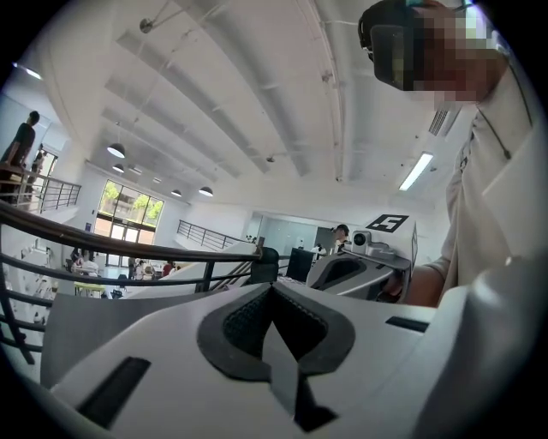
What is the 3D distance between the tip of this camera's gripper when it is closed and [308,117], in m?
3.521

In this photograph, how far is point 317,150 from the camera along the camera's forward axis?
3510mm

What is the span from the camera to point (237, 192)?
5.991 m

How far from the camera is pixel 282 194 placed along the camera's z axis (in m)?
5.039

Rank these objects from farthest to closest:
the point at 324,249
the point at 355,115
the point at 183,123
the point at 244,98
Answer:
the point at 324,249, the point at 183,123, the point at 244,98, the point at 355,115

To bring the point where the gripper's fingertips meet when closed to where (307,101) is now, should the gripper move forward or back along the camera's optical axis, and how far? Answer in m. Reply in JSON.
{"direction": "forward", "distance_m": 2.031}

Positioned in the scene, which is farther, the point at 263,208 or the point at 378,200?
the point at 263,208

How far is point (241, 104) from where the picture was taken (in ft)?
8.397

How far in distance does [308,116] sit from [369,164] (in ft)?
7.305

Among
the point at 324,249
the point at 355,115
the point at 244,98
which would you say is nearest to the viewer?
the point at 355,115

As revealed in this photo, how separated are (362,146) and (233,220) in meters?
5.509

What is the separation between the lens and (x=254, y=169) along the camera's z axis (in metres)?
5.319

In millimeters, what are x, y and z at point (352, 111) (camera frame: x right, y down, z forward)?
(1552, -2022, 1824)

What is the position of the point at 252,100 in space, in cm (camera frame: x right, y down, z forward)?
(-45.6, -274.2, 241.4)

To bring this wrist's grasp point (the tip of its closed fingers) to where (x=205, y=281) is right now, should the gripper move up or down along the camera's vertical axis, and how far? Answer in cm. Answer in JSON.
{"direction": "down", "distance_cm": 50.6}

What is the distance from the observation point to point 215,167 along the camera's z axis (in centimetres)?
546.0

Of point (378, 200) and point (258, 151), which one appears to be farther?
point (258, 151)

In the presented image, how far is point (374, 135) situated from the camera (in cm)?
220.5

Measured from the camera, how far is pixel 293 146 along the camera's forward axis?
3.655 metres

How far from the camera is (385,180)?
10.990ft

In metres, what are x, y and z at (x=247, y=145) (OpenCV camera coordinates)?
(-0.830, -2.516, 4.153)

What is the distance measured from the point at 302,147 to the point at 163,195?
24.696 ft

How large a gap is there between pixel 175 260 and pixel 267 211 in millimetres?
4472

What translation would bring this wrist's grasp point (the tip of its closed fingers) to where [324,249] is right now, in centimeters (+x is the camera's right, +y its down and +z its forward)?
(220.2, 133.6, 500.8)

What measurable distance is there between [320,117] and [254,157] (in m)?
2.738

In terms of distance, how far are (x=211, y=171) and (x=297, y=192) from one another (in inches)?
169.29
